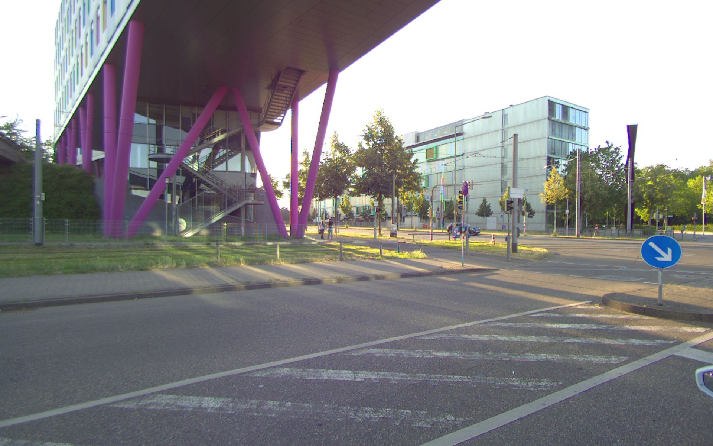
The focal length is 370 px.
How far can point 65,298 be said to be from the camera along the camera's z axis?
23.7ft

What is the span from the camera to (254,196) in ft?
128

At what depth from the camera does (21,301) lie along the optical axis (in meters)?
6.86

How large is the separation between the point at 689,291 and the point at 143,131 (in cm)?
3761

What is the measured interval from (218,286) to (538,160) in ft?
257

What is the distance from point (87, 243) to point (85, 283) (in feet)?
44.0

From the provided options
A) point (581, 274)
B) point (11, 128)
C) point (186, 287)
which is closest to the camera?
point (186, 287)

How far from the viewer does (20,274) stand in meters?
9.23

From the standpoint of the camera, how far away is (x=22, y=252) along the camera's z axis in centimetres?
1541

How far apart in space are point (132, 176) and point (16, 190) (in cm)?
775

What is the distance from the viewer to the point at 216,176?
31.8 m

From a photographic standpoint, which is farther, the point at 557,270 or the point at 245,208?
the point at 245,208

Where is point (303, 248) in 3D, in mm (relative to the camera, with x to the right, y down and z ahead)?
(-3012, 1198, 19917)

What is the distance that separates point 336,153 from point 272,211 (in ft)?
63.0

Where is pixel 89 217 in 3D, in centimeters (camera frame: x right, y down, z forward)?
(-2116, -60, 2868)

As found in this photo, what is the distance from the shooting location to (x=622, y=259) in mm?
16576

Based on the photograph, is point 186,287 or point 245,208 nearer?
point 186,287

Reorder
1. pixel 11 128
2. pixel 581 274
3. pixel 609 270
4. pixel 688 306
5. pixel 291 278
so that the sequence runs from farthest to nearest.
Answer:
pixel 11 128
pixel 609 270
pixel 581 274
pixel 291 278
pixel 688 306

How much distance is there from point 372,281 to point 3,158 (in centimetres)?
3728

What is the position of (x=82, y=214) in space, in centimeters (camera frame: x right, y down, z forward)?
(-2167, -83, 2859)

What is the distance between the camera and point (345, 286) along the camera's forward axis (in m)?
9.19

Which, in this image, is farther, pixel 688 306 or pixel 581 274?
pixel 581 274

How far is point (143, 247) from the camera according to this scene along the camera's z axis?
19344 millimetres
